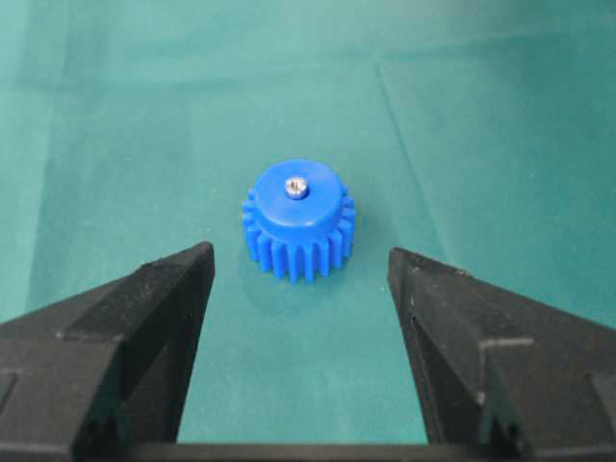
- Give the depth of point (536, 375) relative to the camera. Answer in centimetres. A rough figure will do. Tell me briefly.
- The range from the camera to point (536, 375) is 8 centimetres.
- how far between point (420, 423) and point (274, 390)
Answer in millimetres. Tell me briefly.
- Point (274, 390) lies at a distance from point (420, 423) of about 74 millimetres.
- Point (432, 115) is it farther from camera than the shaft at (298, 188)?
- Yes
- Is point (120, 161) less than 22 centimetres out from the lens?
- No
